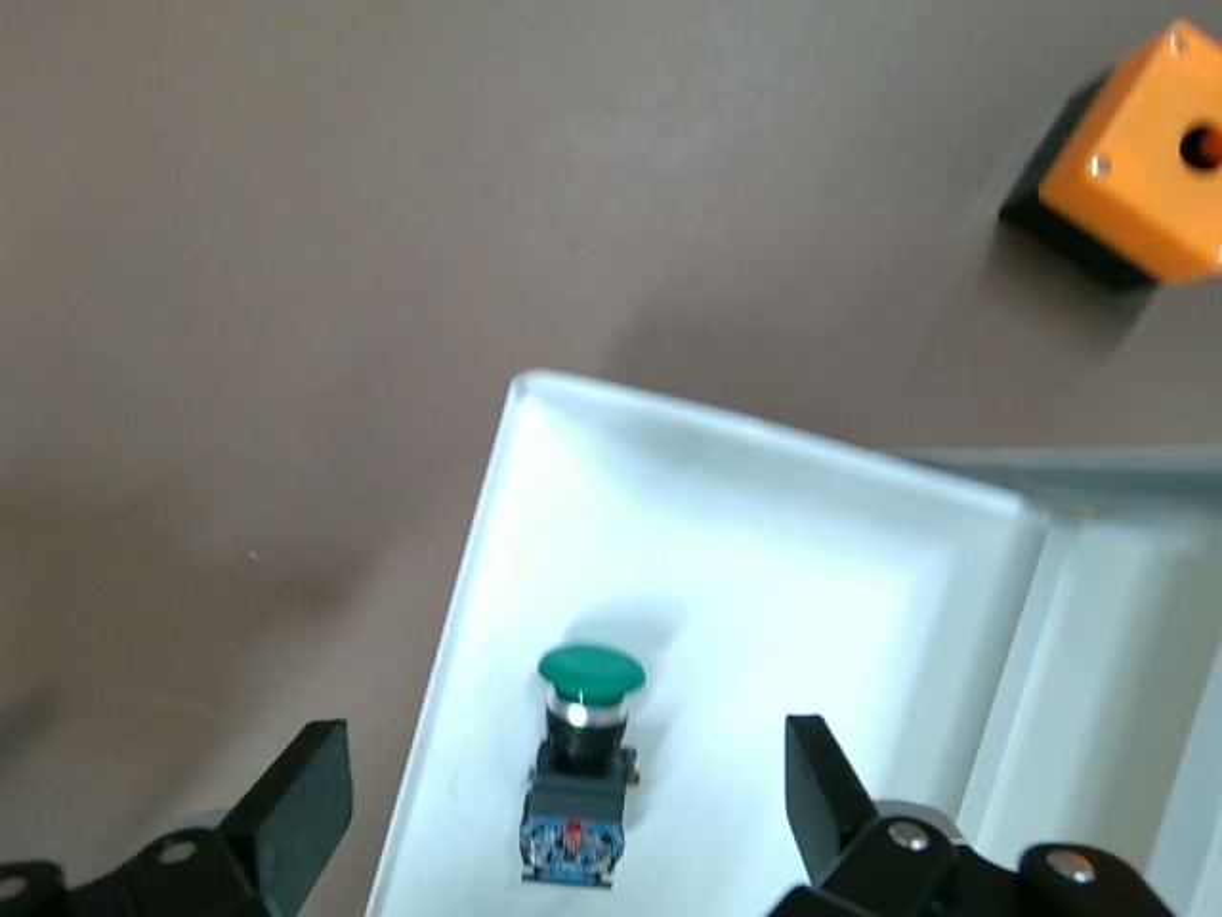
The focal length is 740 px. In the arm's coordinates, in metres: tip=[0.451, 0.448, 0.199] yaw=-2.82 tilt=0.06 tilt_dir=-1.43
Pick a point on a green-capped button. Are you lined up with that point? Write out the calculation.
Green-capped button: pixel (587, 673)
Going straight down, the gripper lands at: (581, 598)
Offset right in the picture: about 0.003 m
Offset up in the picture: about -0.020 m
Picture right, in the arm's axes = (cos(yaw), sin(yaw)) = (cos(-2.82), sin(-2.82)) = (-0.949, -0.316)
Picture up, in the arm's axes = (-sin(yaw), cos(yaw)) = (0.316, -0.949)
Move = offset right * picture right + offset up * picture up = 0.003 * (-0.949, -0.316) + (-0.020) * (0.316, -0.949) = (-0.009, 0.018) m
Target = tip + move = (0.451, 0.448) + (-0.009, 0.018) = (0.442, 0.466) m
Distance to move = sqrt((-0.009)^2 + 0.018^2) = 0.02012 m
Lined up (within 0.02 m)? 0.02012 >= 0.02, so no
